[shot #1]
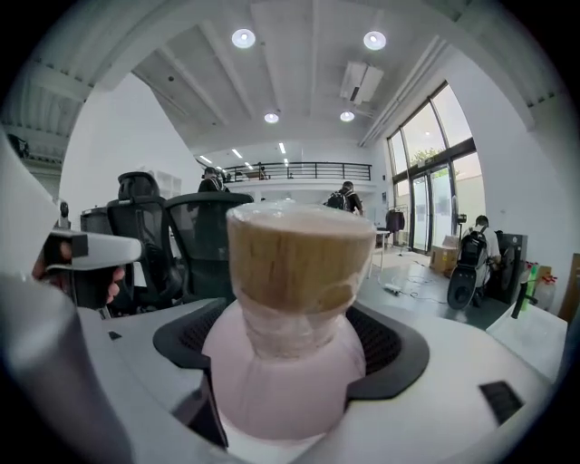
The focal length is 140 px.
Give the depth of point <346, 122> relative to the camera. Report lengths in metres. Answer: 4.21 metres
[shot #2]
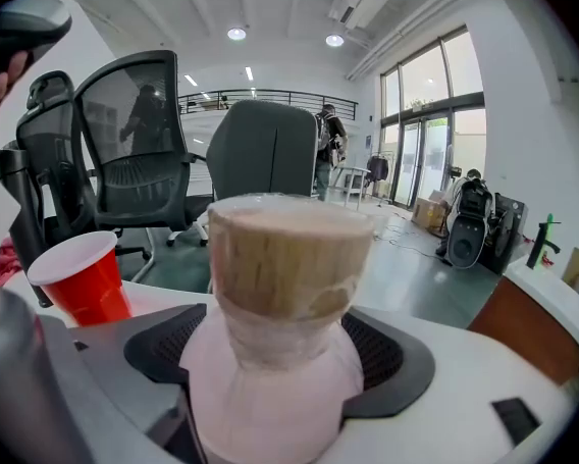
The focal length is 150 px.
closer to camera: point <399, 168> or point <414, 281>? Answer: point <414, 281>
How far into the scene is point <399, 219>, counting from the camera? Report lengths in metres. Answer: 2.41 metres
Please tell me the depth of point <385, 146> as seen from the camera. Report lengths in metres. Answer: 3.70 metres
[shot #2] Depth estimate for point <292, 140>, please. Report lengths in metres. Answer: 0.48 metres
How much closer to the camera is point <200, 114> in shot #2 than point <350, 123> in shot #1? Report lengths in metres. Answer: 0.56 metres
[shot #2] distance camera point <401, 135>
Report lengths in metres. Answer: 3.11 metres
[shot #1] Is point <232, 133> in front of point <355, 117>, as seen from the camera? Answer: no
